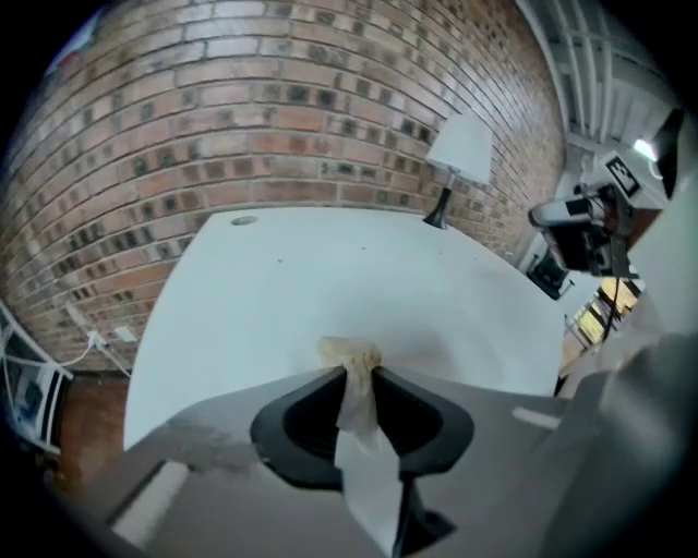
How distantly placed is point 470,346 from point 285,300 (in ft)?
0.69

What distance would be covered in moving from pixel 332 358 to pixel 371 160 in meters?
0.53

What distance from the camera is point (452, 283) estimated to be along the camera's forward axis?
250 mm

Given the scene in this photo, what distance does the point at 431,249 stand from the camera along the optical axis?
34.8 cm

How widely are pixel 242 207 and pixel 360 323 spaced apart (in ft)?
1.43

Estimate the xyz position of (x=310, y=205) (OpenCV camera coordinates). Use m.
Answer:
(-0.129, -0.231, 0.442)

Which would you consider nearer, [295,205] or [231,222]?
[231,222]

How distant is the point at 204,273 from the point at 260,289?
3.64 inches

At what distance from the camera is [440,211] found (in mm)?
514

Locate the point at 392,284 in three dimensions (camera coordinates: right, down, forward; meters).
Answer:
(0.050, 0.000, 0.219)

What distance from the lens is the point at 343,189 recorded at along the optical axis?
0.45m

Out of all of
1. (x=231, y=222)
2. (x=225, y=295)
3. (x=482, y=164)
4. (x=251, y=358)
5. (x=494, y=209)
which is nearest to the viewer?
(x=251, y=358)

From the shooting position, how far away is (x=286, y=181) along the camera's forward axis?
1.221 feet

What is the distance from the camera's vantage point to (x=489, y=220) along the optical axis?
0.89 metres

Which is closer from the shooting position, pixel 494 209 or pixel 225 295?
pixel 225 295

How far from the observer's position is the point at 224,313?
0.451ft

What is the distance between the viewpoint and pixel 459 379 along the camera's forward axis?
12.6cm
